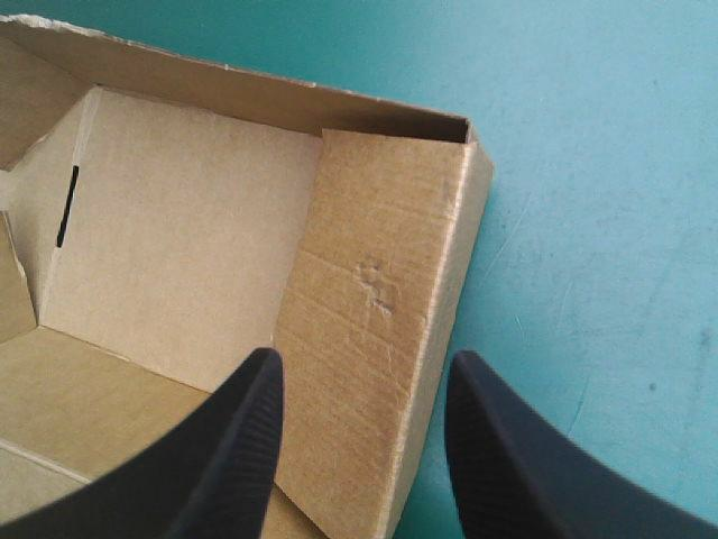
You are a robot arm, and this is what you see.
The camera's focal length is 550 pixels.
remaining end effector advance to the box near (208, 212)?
25.3 centimeters along the approach axis.
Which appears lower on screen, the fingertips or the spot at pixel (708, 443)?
The spot at pixel (708, 443) is lower in the photo.
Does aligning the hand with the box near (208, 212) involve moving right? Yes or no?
No.
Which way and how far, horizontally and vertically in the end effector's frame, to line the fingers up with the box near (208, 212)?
Move the gripper 10.3 centimeters to the left and 4.0 centimeters down.
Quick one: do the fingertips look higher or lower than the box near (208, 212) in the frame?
In the frame, the fingertips appear lower than the box near (208, 212).
